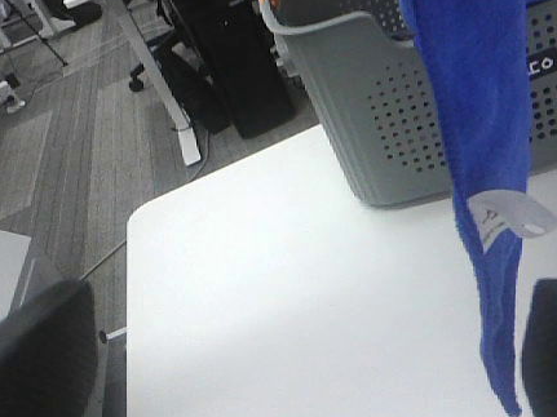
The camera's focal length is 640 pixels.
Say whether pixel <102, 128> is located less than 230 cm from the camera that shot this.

No.

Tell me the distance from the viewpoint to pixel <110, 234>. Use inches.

93

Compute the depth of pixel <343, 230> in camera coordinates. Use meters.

0.59

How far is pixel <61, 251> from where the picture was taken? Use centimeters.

240

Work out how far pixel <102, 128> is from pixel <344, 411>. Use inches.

114

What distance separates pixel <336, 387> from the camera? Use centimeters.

46

